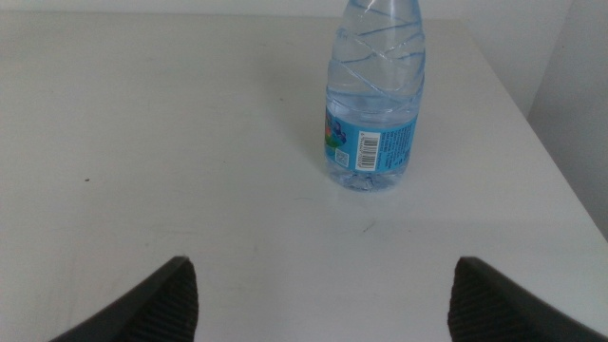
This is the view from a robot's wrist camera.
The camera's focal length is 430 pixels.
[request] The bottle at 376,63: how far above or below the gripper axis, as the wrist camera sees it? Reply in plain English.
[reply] It's 1.7 inches up.
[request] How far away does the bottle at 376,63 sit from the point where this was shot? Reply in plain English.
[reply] 9.9 inches.
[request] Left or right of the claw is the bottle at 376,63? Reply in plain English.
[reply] Right, as far as I can tell.
